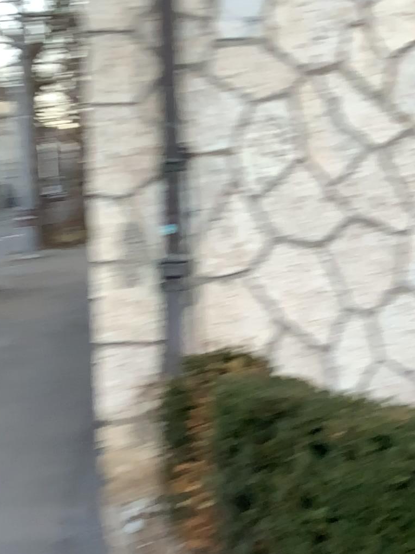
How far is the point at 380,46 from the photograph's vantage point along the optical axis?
13.5 ft

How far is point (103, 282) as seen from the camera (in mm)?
4034

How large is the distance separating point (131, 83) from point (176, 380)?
146 centimetres

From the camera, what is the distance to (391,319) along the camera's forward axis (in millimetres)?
4186

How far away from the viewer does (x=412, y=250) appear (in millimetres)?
4175

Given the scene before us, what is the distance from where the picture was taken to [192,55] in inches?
160

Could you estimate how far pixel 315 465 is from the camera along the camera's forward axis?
7.00 ft

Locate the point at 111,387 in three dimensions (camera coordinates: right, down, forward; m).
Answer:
(-0.44, 0.52, 4.03)

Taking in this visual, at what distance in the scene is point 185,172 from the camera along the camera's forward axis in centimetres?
408

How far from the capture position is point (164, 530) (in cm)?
315

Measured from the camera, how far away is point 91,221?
406 centimetres

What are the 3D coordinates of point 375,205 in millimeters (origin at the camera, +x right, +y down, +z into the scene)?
(823, -352, 4161)

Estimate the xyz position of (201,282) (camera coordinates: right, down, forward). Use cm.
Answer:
(-3, 3, 413)
